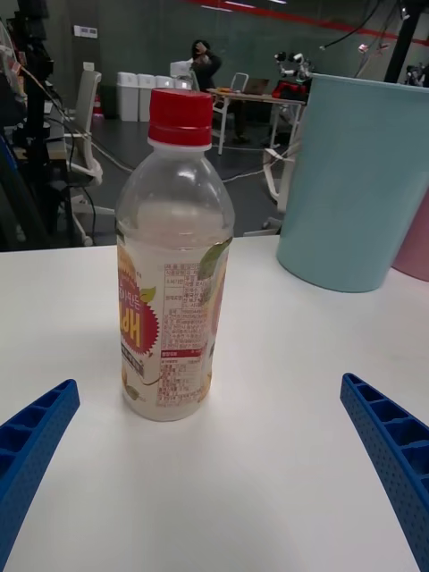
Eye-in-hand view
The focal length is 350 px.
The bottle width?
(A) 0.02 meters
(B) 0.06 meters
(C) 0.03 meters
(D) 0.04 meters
B

